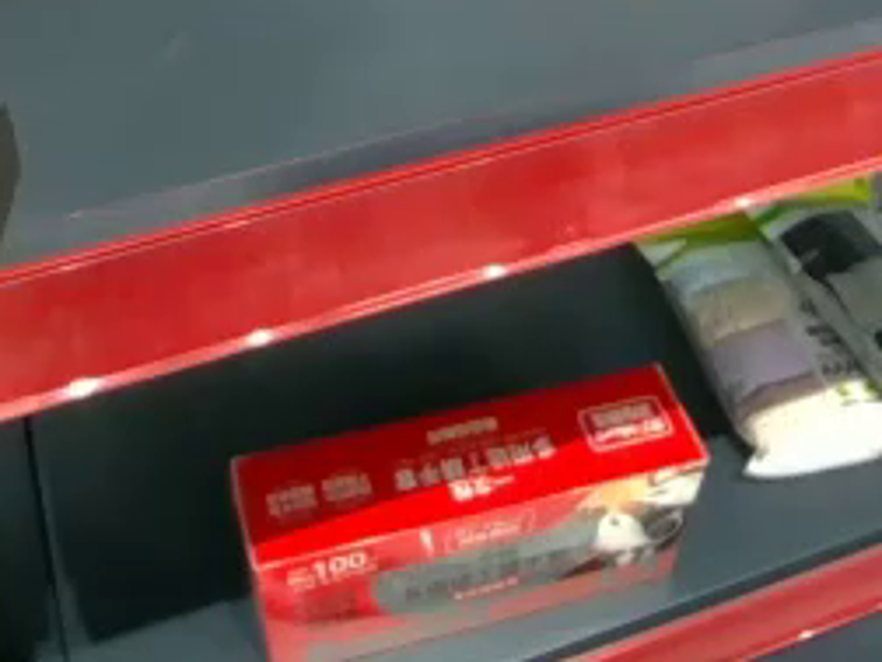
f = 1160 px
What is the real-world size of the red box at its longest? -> The maximum extent of the red box is roughly 23.0 centimeters.
